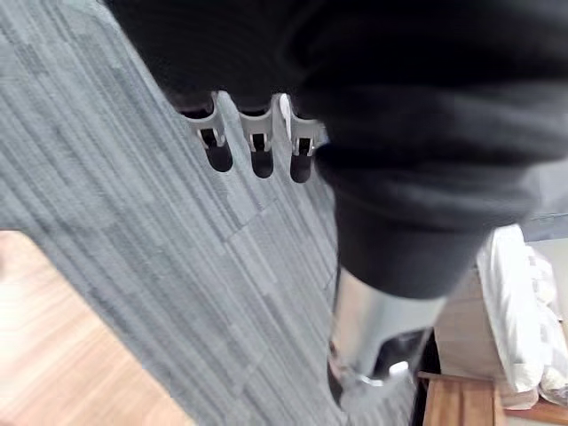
**Question:** How far away does the point at column 59, row 84 sit from the point where this was shot (m)? Leave out the unit.
**Answer:** 0.565

**Question:** how far apart the point at column 31, row 155 and the point at column 498, row 177
Report lengths in m. Leave out the unit.
**Answer:** 0.715

**Question:** Can you tell how far the point at column 498, row 177 is from the camera (m)? Leave out the unit.
**Answer:** 0.048

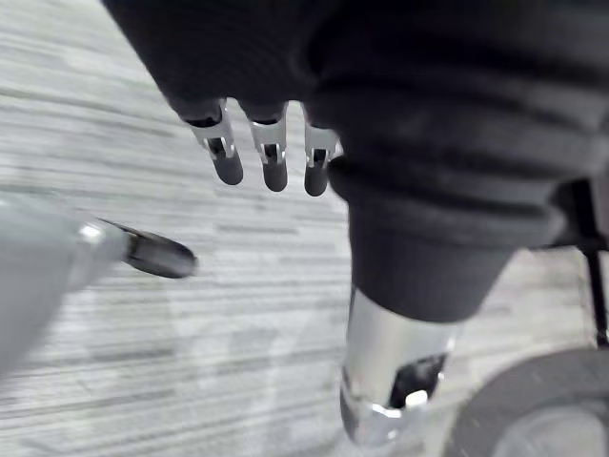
**Question:** How far away does the point at column 219, row 194 sit from the point where this was shot (m)? Leave out the unit.
**Answer:** 0.577

**Question:** how far apart the point at column 76, row 63 and the point at column 221, row 436
Report lengths in m. Leave out the unit.
**Answer:** 0.716

**Question:** Can you tell how far the point at column 76, row 63 is from the camera (m)? Leave out the unit.
**Answer:** 0.524

